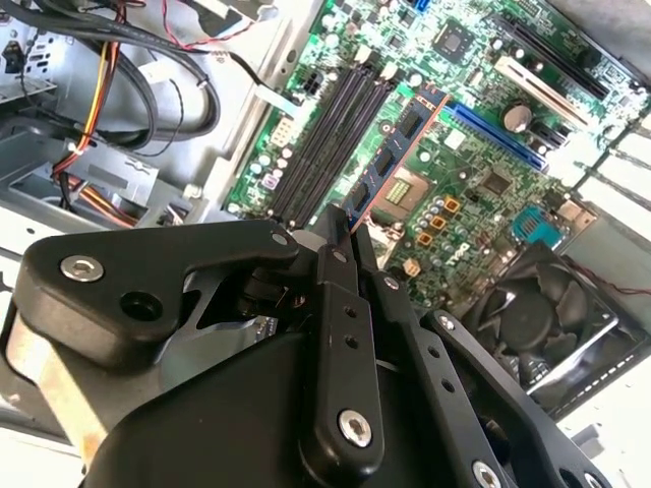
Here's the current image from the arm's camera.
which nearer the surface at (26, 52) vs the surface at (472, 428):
The surface at (472, 428).
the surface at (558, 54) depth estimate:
272 mm.
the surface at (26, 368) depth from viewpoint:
70 mm.
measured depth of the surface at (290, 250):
109 mm.
